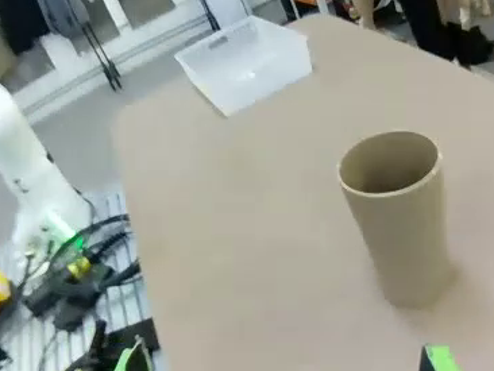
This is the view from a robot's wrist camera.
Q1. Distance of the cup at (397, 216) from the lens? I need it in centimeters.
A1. ~36.8 cm

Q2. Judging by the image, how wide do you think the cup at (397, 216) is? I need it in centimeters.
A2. ~7.3 cm

